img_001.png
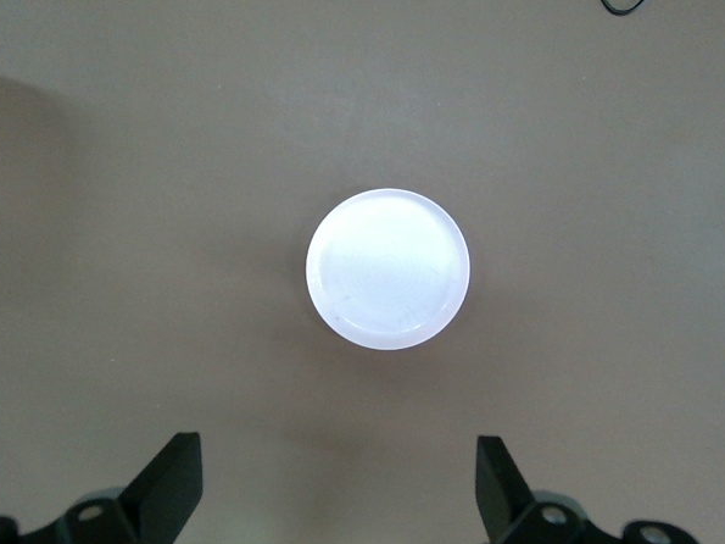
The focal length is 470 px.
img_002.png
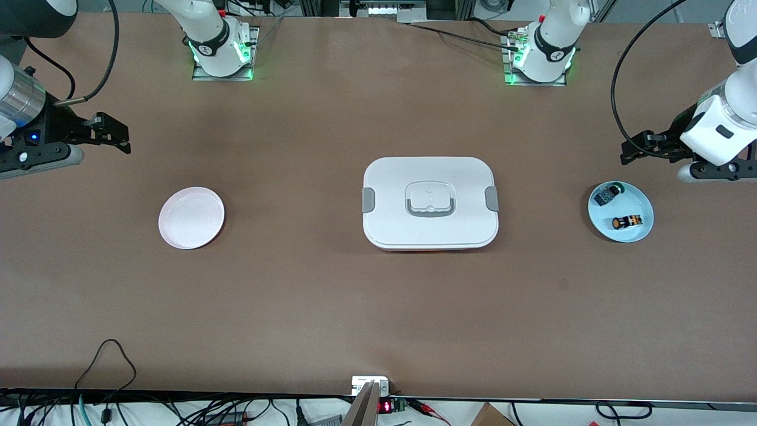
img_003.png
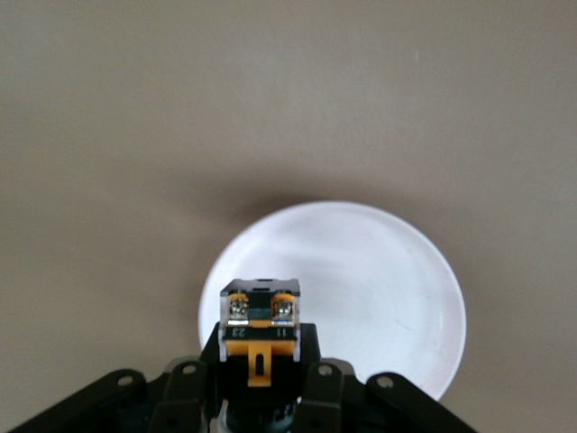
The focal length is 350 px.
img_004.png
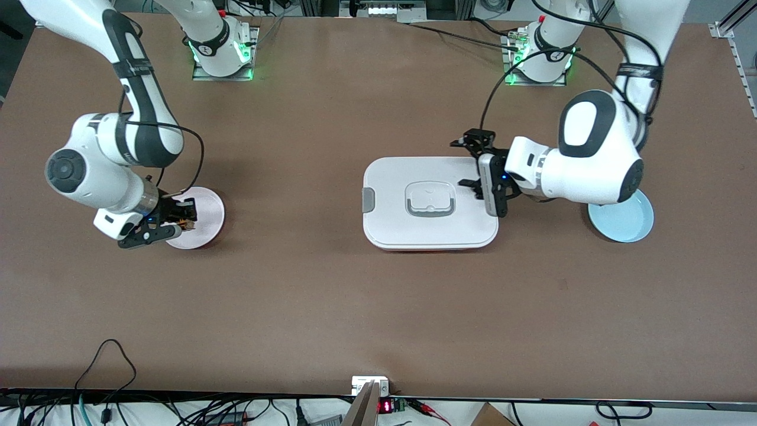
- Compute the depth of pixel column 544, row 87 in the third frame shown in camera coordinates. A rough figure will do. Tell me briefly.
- Around 9 inches.
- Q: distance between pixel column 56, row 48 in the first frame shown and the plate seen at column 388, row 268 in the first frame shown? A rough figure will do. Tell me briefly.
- Roughly 17 inches in a straight line.
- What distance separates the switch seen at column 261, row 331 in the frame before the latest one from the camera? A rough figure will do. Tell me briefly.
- Looks like 5 inches.
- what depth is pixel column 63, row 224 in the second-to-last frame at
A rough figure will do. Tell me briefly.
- 10 inches or so.
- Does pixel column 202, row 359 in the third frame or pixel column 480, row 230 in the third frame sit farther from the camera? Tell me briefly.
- Pixel column 480, row 230 in the third frame, I'd say.
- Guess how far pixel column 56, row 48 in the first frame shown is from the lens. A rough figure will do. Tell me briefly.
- Depth: 20 inches.
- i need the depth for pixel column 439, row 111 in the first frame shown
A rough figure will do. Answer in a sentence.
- It's roughly 21 inches from the lens.
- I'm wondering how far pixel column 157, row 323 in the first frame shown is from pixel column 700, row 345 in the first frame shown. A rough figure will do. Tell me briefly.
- Somewhere around 26 inches.
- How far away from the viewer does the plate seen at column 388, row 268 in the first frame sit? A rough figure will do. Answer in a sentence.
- The plate seen at column 388, row 268 in the first frame sits about 22 inches away.
